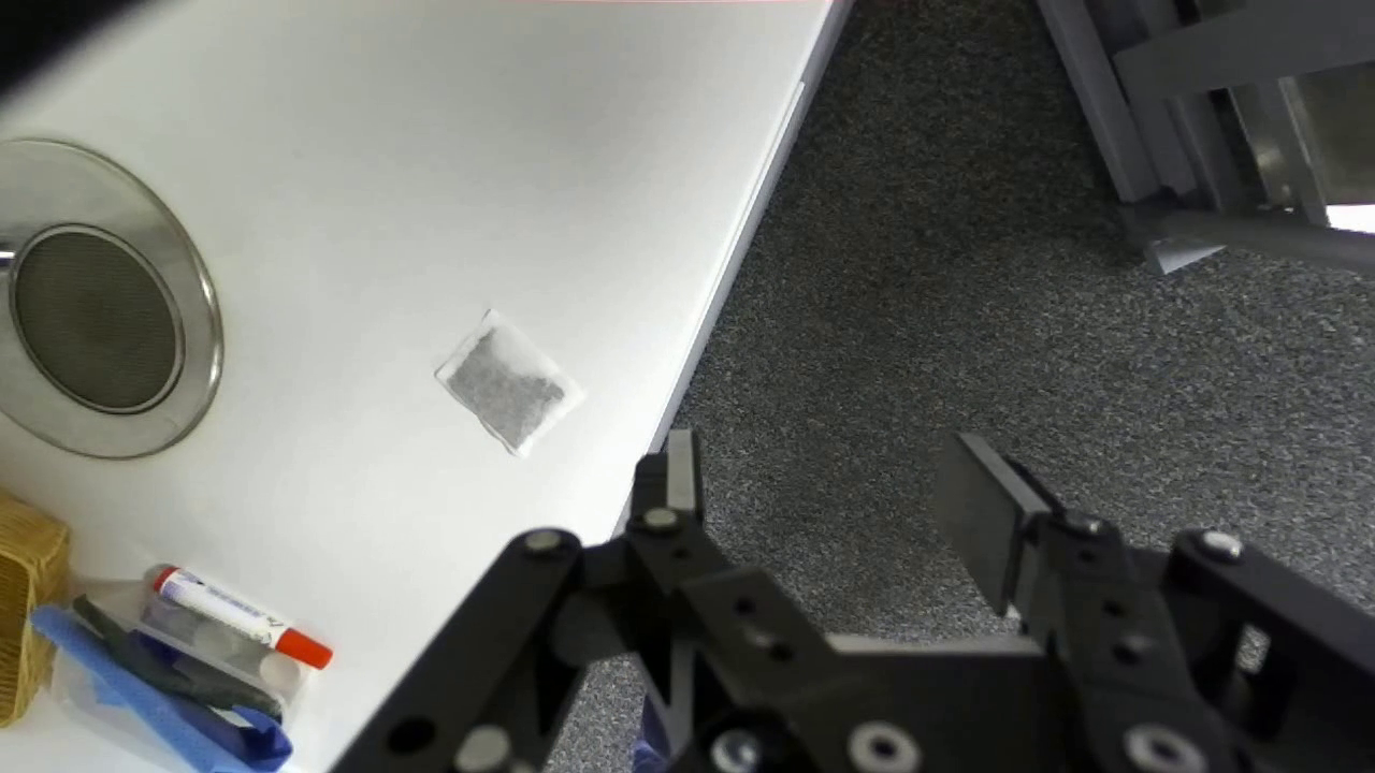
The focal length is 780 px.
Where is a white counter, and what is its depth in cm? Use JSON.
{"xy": [430, 203], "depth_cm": 46.8}
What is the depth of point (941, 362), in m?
1.42
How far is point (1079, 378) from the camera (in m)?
1.40
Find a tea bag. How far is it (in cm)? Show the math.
Pixel: (508, 389)
Edge pixels: (464, 341), (552, 427)
Size in the image = sqrt((552 - 464)**2 + (427 - 341)**2) = 123 px
Physical size ~ 7.7 cm
Distance = focal length * physical size / size in the image = 780 * 7.7 / 123 = 48.8 cm
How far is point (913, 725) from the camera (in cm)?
7.8
